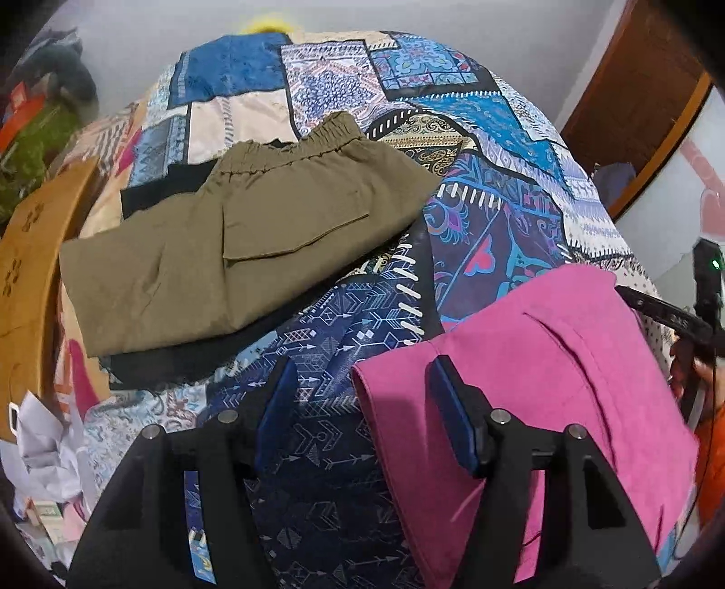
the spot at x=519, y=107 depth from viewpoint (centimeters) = 38.4
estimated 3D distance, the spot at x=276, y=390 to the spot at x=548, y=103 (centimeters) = 245.2
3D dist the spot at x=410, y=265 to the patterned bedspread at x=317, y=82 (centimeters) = 41.6
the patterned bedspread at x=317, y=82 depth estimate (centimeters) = 36.9
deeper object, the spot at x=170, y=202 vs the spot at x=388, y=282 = spot at x=170, y=202
